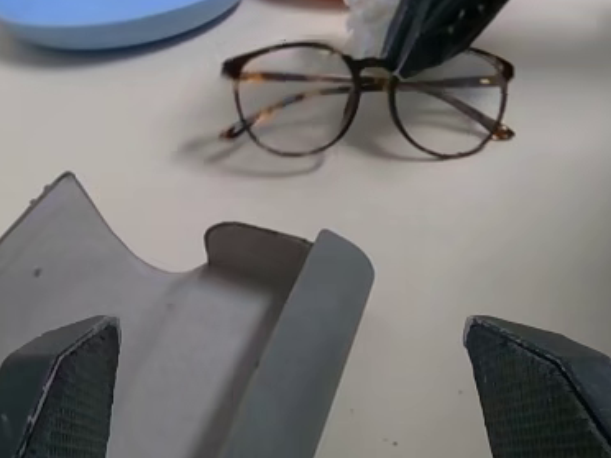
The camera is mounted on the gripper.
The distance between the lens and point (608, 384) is 7.5 cm.
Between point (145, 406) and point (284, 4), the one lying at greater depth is point (284, 4).
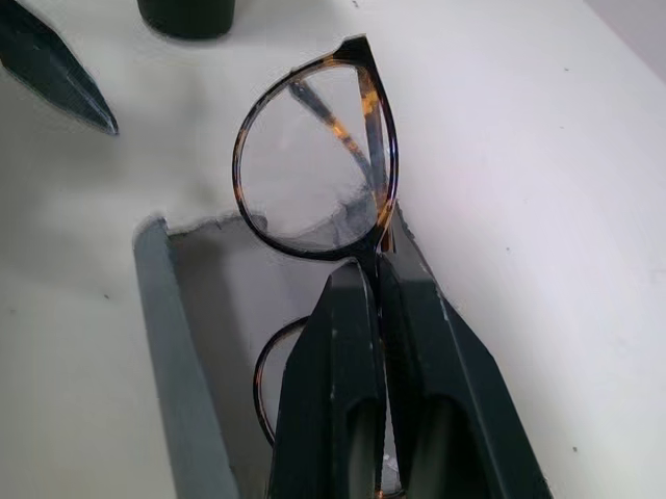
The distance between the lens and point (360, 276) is 8.4 cm.
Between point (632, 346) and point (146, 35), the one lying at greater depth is point (146, 35).
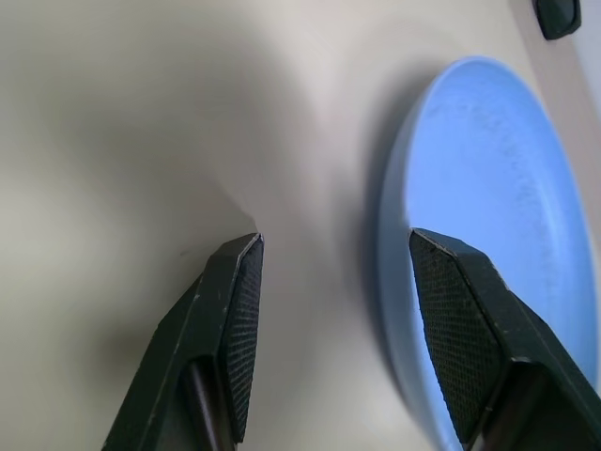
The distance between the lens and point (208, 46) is 10.9 cm.
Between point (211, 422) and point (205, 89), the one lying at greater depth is point (205, 89).
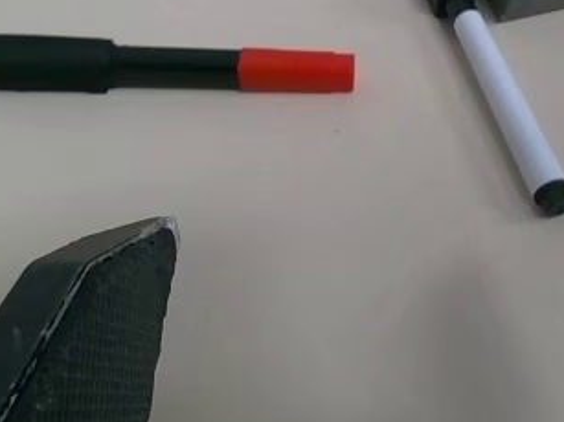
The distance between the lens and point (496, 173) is 18.9 cm.
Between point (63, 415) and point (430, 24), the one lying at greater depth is point (430, 24).
